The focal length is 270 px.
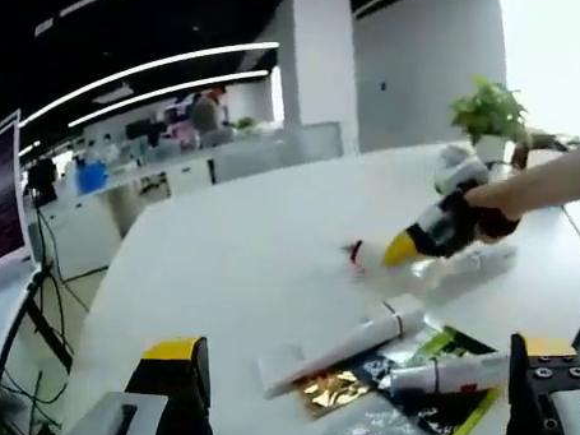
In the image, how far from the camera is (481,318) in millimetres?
241

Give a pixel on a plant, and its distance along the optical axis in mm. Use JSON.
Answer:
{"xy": [487, 111], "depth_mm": 747}

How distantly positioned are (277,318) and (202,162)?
2.174 metres

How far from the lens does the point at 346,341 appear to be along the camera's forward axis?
244 mm

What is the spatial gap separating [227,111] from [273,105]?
92.7 cm

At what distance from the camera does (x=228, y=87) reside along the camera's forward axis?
484.1cm

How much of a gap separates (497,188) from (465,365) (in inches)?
8.32

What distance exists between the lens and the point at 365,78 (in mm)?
3142

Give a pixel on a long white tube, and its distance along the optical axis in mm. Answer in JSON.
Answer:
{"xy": [343, 347], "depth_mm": 240}

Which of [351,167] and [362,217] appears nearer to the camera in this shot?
[362,217]

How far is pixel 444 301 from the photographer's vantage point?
0.941 ft

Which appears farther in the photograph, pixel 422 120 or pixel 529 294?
pixel 422 120

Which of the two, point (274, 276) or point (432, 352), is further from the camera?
point (274, 276)

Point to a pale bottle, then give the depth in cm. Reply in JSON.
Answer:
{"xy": [477, 268], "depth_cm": 30.8}

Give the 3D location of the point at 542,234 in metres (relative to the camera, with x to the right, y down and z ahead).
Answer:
(0.479, 0.030, 0.350)

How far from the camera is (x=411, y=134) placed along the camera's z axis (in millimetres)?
2743

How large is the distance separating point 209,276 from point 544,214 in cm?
72.8

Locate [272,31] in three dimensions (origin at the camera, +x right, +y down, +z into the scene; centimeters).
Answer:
(-41.3, -265.2, 323.3)

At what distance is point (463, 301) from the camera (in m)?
0.275

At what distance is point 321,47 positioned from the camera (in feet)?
7.943

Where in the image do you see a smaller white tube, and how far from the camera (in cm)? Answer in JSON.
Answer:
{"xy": [451, 373], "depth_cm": 16.6}
